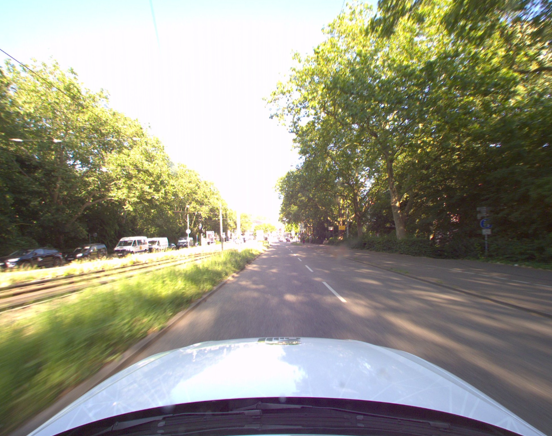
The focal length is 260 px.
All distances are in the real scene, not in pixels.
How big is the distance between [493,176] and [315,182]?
1543 centimetres

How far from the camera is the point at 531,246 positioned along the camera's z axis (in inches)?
466

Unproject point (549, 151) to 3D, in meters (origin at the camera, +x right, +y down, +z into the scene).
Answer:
(11.85, -2.81, 11.62)

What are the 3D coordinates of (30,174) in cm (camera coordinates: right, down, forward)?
(-2460, -422, 2652)

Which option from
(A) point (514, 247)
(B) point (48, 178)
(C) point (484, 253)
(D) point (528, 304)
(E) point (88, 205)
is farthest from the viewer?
(E) point (88, 205)

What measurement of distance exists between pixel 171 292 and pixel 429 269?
1070 cm

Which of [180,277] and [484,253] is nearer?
[180,277]

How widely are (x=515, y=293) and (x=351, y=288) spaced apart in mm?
3964

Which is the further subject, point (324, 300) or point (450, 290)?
point (450, 290)

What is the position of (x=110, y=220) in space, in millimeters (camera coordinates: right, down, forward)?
(-23474, 339, 37121)

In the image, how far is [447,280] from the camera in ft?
27.9

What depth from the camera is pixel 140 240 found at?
34.3 meters

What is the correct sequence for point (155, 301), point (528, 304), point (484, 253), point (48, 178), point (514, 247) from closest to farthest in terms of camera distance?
point (155, 301) < point (528, 304) < point (514, 247) < point (484, 253) < point (48, 178)

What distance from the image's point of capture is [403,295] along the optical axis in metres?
6.80

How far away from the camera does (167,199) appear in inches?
1592

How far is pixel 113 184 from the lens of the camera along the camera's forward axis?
33.0 meters

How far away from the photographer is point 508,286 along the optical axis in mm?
7291

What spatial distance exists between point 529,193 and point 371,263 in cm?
726

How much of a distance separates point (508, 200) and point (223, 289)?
49.6ft

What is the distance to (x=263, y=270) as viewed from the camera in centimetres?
1272

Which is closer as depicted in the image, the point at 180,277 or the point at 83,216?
the point at 180,277

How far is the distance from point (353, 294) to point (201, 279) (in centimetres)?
422

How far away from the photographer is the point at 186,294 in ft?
19.1
